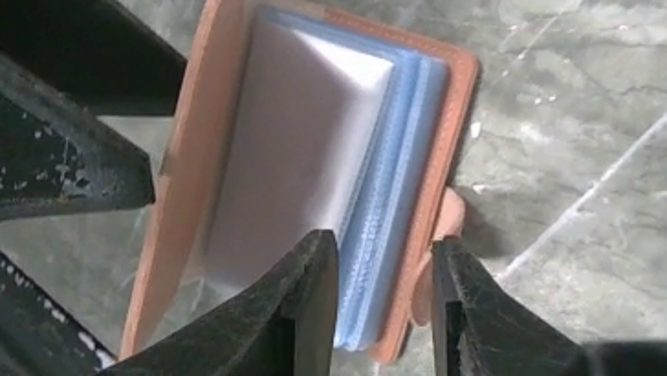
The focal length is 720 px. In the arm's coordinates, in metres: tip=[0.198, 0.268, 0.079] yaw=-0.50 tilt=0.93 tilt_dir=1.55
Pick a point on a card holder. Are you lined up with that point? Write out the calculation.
Card holder: at (411, 147)
Going straight down, the gripper lands at: (527, 201)
Offset right in the picture ≈ -0.030 m
Offset up in the picture ≈ 0.015 m
Picture right, in the arm's axes = (cos(yaw), sin(yaw)) = (cos(-0.50), sin(-0.50)) = (0.878, -0.479)
Picture up, in the arm's axes = (-sin(yaw), cos(yaw)) = (0.479, 0.878)
Move = offset right · picture right + offset up · picture up = -0.030 · (0.878, -0.479) + 0.015 · (0.479, 0.878) = (-0.019, 0.028) m
Goal = tip + move = (0.198, 0.268) + (-0.019, 0.028) = (0.179, 0.296) m
Distance to move = √((-0.019)² + 0.028²) = 0.034 m
Lined up (within 0.02 m)? 0.034 ≥ 0.02, so no
